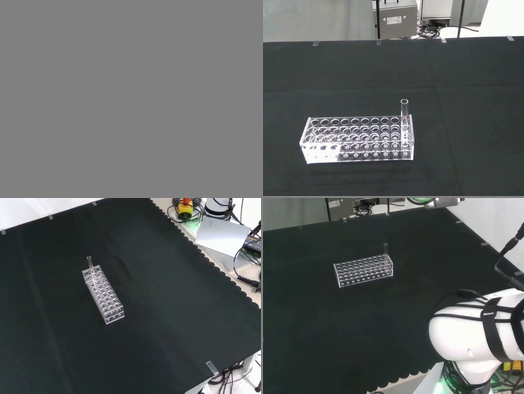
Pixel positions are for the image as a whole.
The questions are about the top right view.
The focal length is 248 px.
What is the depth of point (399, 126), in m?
0.60
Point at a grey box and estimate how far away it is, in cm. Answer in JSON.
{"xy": [396, 18], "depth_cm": 178.6}
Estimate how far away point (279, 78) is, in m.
0.84
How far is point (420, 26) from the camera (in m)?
2.50
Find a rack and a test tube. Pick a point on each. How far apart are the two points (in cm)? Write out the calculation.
Rack: at (358, 139), depth ≈ 58.7 cm
Test tube: at (404, 110), depth ≈ 54.5 cm
Difference across the image ≈ 12.8 cm
Depth difference = 58.7 − 54.5 = 4.2 cm
Straight-line distance = √(difference across the image² + depth difference²) = √(12.8² + 4.2²) = 13.5 cm
